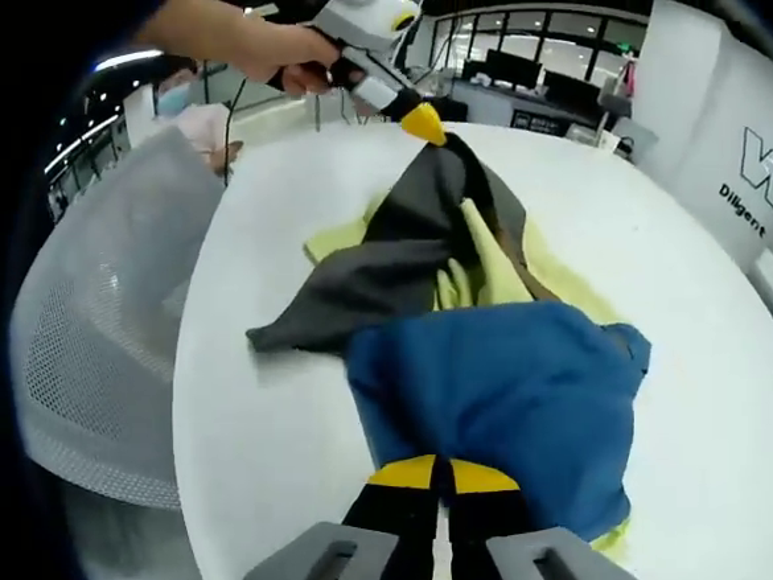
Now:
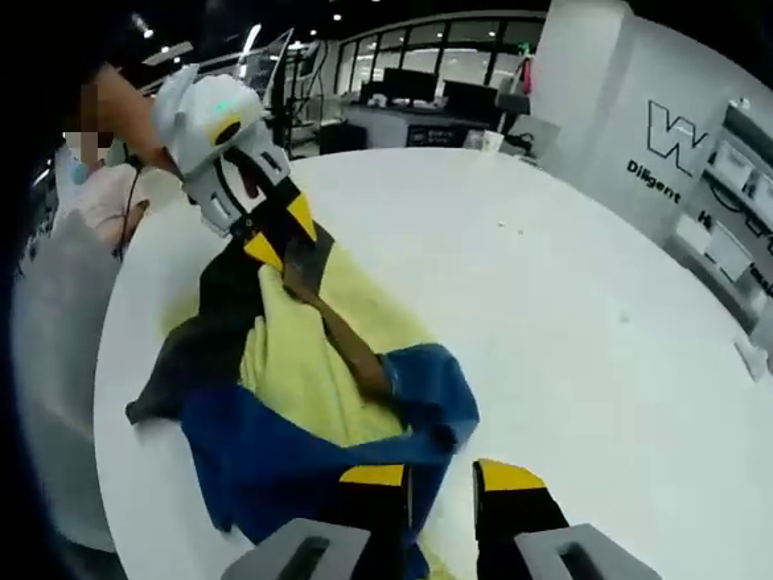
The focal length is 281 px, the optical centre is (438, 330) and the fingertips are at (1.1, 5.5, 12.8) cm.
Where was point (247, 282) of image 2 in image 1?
[439, 220]
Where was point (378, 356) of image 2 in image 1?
[602, 326]
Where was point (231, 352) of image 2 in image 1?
[423, 289]
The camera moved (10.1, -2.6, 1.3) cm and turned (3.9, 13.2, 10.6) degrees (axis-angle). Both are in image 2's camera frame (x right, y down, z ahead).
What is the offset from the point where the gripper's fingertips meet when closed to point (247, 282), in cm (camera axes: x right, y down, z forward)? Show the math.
Same point in image 1: (439, 220)
Lens distortion: too large to triangulate
Depth ~ 19.8 cm
Right of the camera ~ -16.4 cm
Down from the camera ~ -4.2 cm
Offset = (right, down, depth) - fingertips = (-16.4, -4.2, 19.8) - (1.1, 5.5, 12.8) = (-17.5, -9.7, 7.0) cm
Between the fingers? no
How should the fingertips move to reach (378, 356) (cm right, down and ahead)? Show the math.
Same point in image 1: (602, 326)
Lens distortion: too large to triangulate
Depth ~ 19.7 cm
Right of the camera = (x - centre x) * depth / focal length = (378 - 438) * 19.7 / 281 = -4.2 cm
Down from the camera = (y - centre y) * depth / focal length = (356 - 330) * 19.7 / 281 = 1.8 cm
Offset = (right, down, depth) - fingertips = (-4.2, 1.8, 19.7) - (1.1, 5.5, 12.8) = (-5.3, -3.7, 6.9) cm
Between the fingers? no
